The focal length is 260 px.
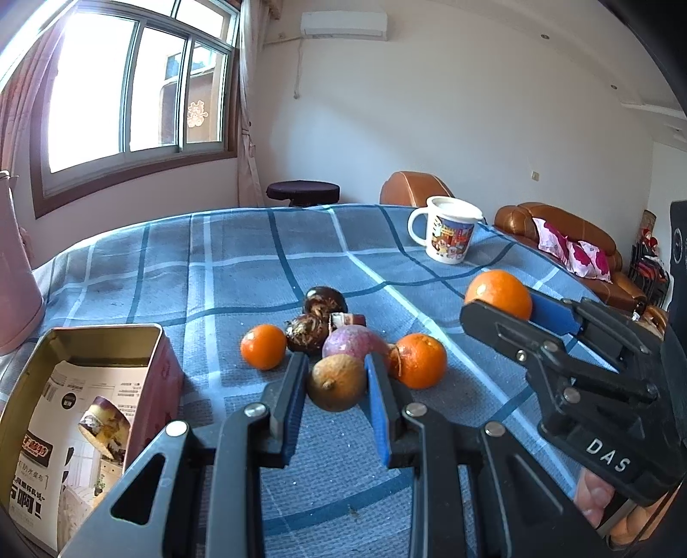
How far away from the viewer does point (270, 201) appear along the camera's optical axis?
231.5 centimetres

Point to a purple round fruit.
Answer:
(350,348)

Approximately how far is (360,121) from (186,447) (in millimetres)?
2530

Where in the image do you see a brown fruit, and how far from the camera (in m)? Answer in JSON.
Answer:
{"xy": [336, 383], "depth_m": 0.102}

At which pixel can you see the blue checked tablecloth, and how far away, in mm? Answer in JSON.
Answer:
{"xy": [241, 266], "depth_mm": 328}

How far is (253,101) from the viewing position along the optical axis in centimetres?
182.1

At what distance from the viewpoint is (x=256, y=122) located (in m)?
2.042

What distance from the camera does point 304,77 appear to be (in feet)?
5.909

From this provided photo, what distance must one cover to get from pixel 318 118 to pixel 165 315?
2.408 meters

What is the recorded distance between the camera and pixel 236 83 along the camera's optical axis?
1.571 meters

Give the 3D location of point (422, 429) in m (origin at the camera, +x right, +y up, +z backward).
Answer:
(0.026, -0.040, -0.068)

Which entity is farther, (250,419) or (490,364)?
(490,364)

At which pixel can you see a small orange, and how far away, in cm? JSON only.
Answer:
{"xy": [263, 352], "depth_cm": 18.9}

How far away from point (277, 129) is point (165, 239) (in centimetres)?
231.8

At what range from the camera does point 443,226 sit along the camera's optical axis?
384mm

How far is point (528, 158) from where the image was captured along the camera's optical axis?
1.886 m

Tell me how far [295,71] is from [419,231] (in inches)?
95.02

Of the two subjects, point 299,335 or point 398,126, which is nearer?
point 299,335

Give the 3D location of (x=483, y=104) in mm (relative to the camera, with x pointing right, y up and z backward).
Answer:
(1402, 1803, -1710)

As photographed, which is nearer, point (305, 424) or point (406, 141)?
point (305, 424)

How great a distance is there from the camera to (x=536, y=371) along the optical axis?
7.6cm
